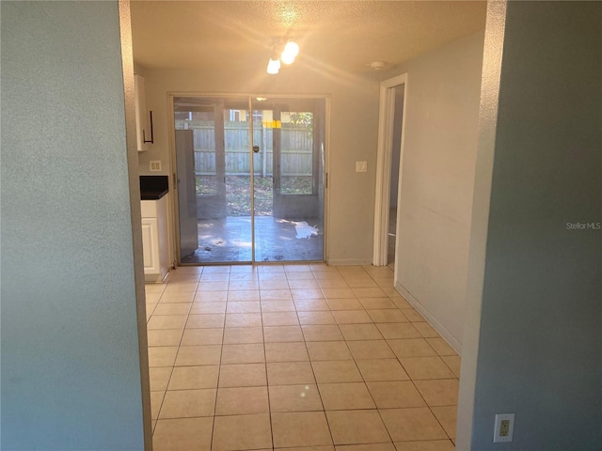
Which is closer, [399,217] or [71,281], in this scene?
[71,281]

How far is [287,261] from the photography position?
5.42 metres

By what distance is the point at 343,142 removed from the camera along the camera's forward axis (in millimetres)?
5094

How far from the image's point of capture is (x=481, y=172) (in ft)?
5.54

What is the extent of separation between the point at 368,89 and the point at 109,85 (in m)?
3.97

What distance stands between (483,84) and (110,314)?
5.13 feet

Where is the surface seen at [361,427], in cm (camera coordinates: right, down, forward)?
(31, 104, 237)

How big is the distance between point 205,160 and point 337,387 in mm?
3223

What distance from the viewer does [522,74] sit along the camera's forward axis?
1570 millimetres

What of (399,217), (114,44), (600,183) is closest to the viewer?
(114,44)

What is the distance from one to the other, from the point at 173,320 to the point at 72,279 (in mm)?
2253

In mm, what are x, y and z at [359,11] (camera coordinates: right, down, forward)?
(336, -1222, 2621)

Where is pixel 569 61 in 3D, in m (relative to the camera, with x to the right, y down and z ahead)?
(0.93, -0.57, 1.58)

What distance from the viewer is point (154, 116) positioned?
4.88 meters

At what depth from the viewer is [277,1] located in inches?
94.5

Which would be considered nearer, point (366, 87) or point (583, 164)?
point (583, 164)

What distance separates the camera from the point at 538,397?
1.83 meters

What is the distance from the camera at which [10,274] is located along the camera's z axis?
1.51 meters

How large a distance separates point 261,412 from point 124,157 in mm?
1630

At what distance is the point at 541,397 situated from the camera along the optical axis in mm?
1829

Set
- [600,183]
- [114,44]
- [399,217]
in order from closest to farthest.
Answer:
[114,44], [600,183], [399,217]

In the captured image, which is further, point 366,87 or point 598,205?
point 366,87

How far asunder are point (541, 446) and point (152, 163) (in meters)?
4.32
